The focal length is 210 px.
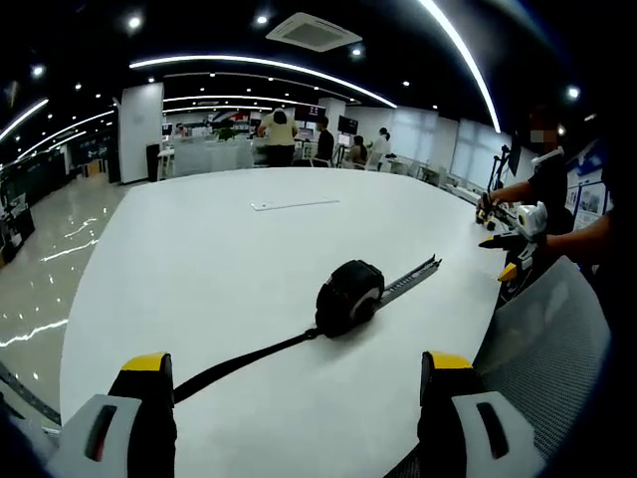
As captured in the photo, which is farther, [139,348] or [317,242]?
[317,242]

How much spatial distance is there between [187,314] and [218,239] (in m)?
0.193

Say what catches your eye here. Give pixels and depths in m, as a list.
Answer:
- tape measure (349, 295): 0.215 m

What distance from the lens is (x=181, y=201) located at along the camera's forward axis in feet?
1.851

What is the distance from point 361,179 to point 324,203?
19.73 inches

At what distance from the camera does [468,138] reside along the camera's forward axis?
4020 millimetres

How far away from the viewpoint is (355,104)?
6163 mm

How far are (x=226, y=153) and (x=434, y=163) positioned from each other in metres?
6.180

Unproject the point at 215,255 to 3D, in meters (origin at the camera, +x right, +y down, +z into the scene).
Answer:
(-0.166, 0.005, 0.352)

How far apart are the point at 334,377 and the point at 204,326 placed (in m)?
0.166

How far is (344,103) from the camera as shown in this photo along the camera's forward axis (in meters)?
6.113

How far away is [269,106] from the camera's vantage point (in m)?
5.912

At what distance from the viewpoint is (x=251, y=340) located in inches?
8.82

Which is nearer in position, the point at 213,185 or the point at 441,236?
the point at 441,236

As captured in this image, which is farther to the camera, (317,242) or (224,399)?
(317,242)

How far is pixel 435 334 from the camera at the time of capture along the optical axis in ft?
0.806

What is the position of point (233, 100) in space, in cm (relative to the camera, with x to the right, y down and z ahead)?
(-256.6, -520.1, 548.9)

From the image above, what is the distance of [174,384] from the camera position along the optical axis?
0.512ft
